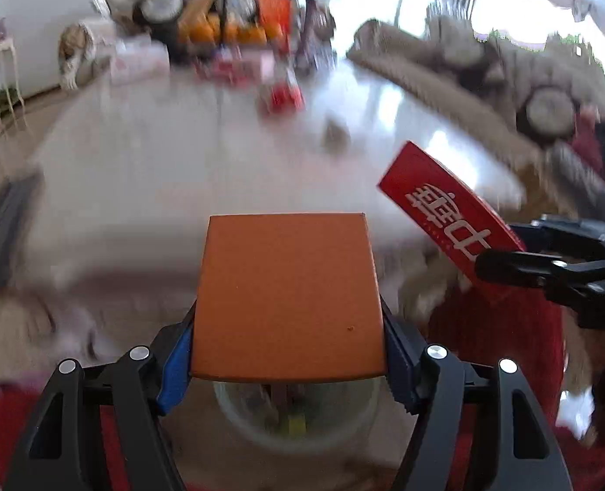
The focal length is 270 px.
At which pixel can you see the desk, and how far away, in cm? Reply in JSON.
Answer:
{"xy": [183, 161], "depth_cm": 23.1}

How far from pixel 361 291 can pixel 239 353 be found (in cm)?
4.8

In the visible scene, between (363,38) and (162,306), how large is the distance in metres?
1.773

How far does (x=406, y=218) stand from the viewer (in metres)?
0.234

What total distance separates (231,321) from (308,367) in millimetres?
30

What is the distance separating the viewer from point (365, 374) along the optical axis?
0.079 metres

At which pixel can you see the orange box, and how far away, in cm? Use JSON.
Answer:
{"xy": [288, 296], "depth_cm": 9.4}

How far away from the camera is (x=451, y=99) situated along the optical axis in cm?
90.4

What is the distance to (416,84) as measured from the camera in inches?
39.03

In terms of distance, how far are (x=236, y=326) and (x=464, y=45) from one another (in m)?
1.855

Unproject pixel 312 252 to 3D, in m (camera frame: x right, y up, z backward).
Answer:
(0.004, -0.003, -0.104)

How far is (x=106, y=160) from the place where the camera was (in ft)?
0.714

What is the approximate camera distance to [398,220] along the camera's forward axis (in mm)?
230

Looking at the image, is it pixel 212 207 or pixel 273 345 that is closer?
pixel 273 345

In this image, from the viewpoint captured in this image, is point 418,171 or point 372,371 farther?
point 418,171

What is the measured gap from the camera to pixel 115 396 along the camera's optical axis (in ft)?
0.158

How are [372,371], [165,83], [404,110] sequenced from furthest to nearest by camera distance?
[404,110]
[165,83]
[372,371]

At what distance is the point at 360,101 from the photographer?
0.445 meters

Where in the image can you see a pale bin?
(244,414)

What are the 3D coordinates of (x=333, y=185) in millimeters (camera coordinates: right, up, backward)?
(28, 54, -241)
